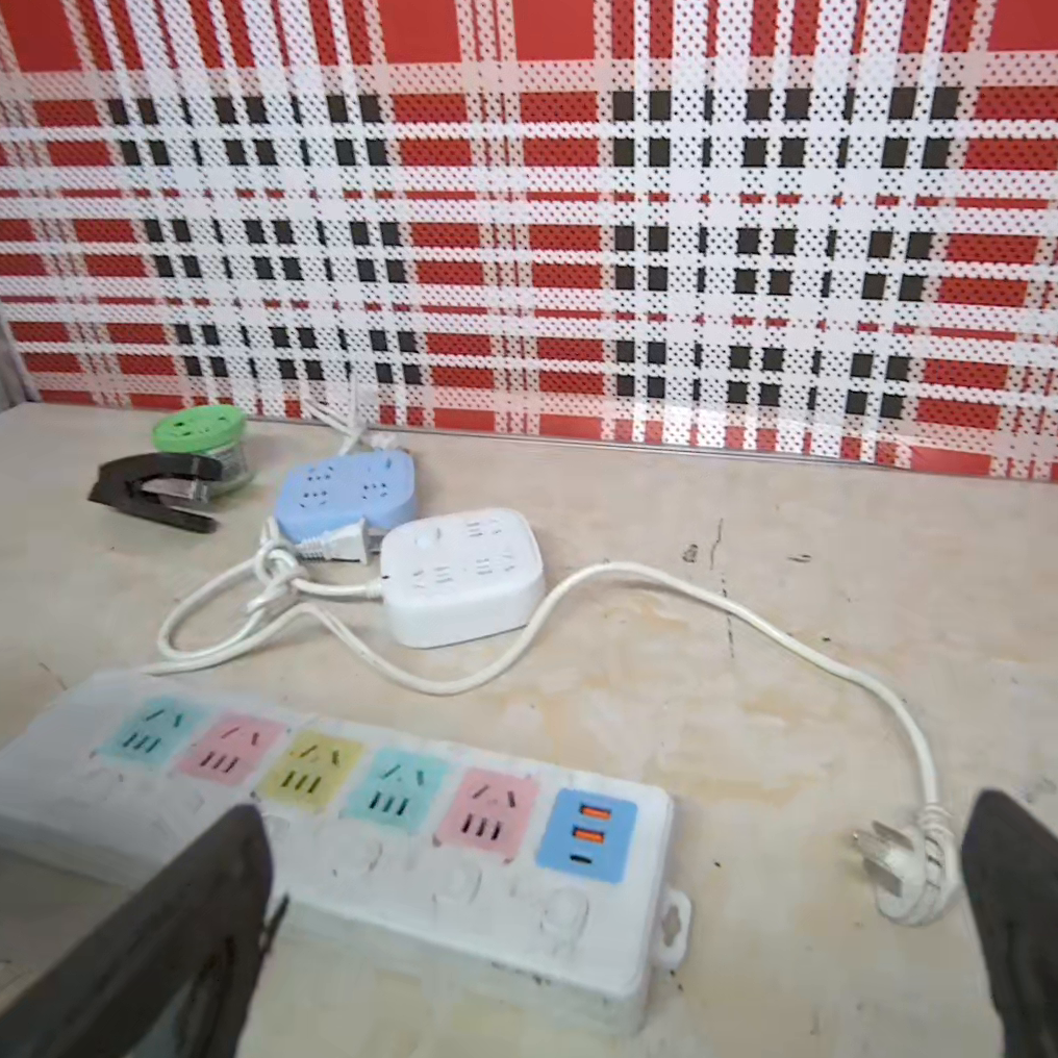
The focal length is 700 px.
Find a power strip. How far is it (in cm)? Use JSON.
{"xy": [473, 862], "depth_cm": 26.7}
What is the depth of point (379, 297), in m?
0.700
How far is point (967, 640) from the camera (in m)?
0.415
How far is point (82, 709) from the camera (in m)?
0.337
